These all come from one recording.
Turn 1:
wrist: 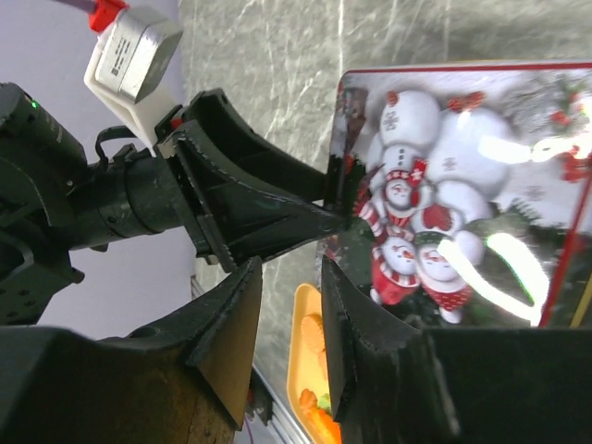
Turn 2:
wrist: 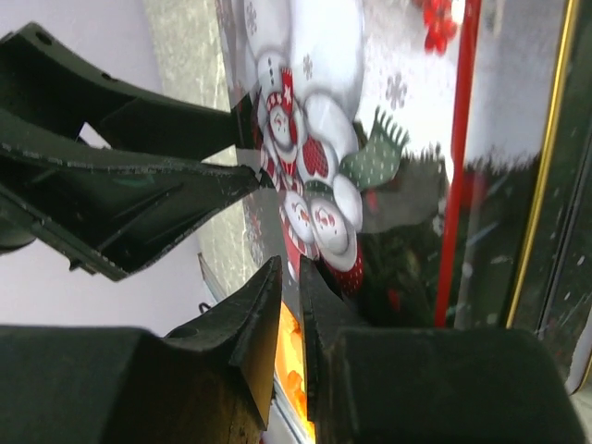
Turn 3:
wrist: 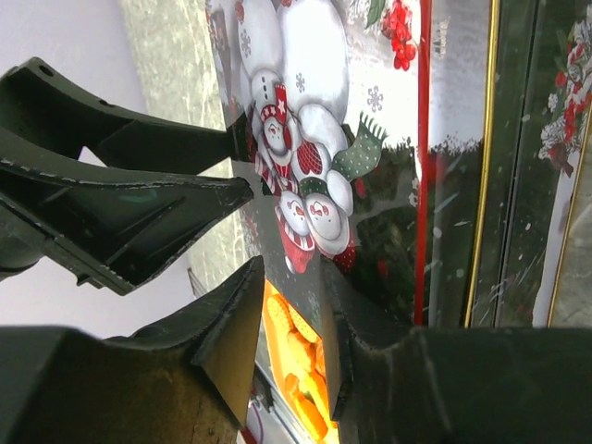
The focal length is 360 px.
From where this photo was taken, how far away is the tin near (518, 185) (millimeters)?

97 mm

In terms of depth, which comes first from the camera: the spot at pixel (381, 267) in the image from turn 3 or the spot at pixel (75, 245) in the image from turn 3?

the spot at pixel (381, 267) in the image from turn 3

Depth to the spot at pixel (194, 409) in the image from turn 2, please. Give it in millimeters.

54 mm

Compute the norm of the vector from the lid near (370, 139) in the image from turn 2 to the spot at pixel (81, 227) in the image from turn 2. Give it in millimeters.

141 mm

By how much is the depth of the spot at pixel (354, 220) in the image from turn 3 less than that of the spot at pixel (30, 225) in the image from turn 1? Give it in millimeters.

123 mm

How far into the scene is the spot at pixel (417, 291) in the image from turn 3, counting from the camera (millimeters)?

102 mm

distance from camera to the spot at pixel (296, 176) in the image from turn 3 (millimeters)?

151 mm

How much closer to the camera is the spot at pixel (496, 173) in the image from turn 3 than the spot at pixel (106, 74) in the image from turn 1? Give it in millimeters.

100 mm

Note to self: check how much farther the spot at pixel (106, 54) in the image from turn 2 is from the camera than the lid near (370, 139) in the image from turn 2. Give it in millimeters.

537 mm

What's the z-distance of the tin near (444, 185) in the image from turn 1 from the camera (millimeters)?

182 mm

